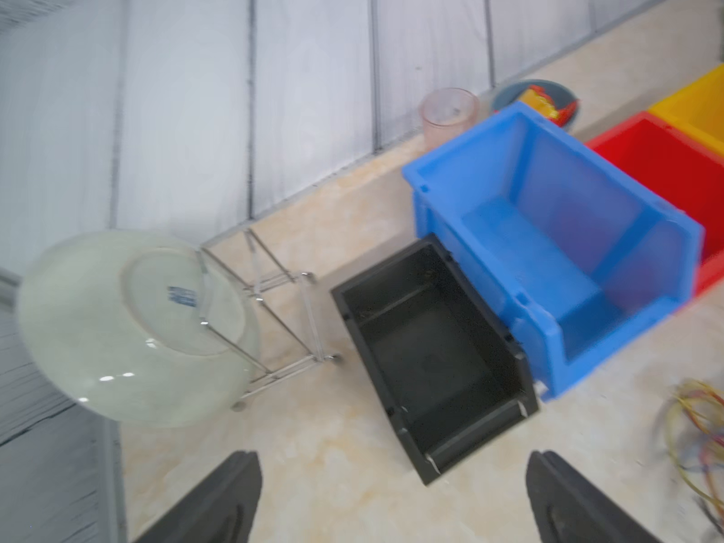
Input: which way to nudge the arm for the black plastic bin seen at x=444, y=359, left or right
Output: right
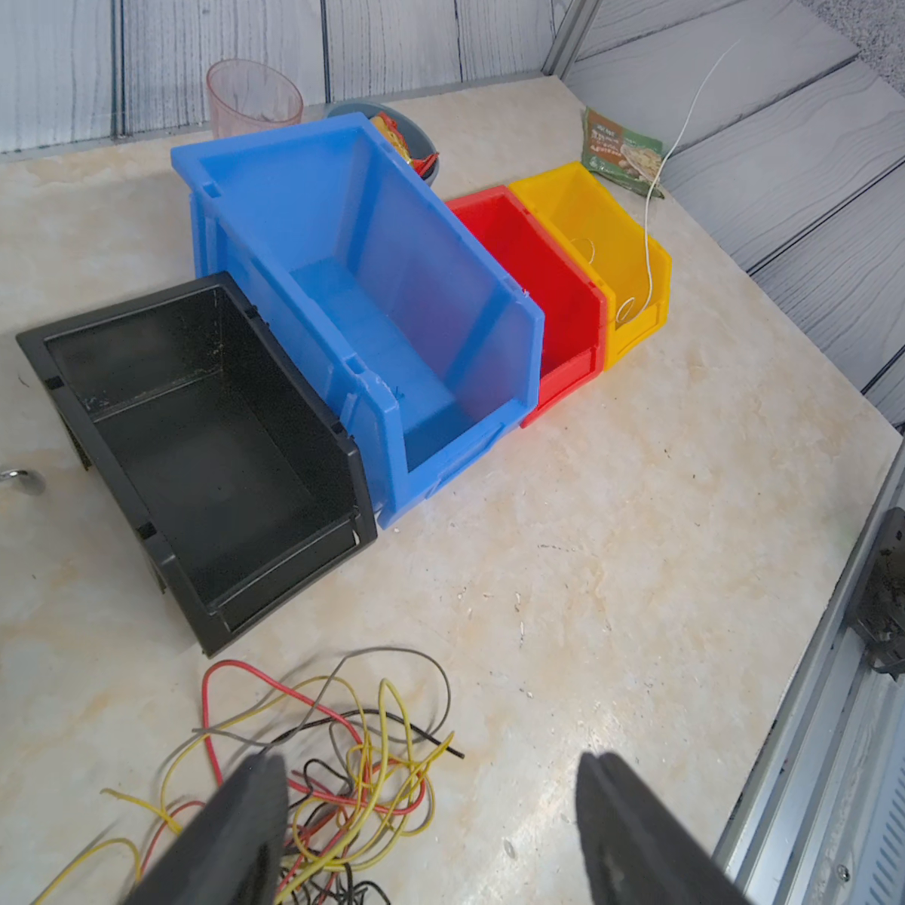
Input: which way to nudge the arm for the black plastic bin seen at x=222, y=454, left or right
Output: left
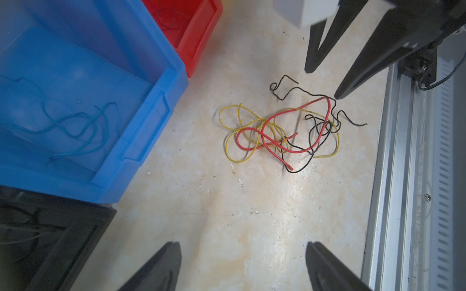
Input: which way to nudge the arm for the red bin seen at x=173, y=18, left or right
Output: left
